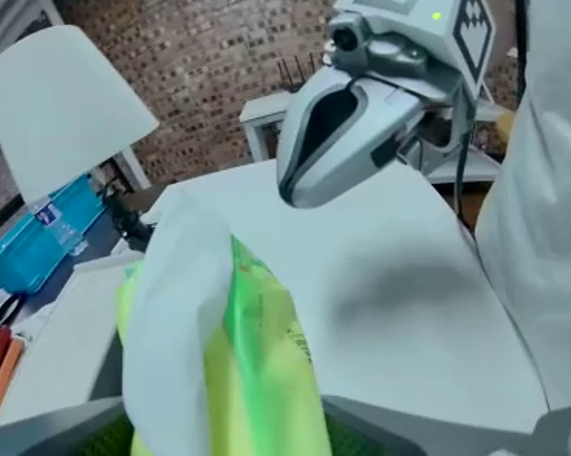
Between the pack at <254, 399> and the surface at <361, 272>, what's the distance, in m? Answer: 0.251 meters
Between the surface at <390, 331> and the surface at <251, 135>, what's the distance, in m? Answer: 1.339 meters
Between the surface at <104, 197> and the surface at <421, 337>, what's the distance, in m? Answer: 0.449 meters
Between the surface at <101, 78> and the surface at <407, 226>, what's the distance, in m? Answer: 0.439 meters
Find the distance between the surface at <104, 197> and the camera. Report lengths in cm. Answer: 29.5 centimeters
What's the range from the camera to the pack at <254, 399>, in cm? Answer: 5.5 centimeters
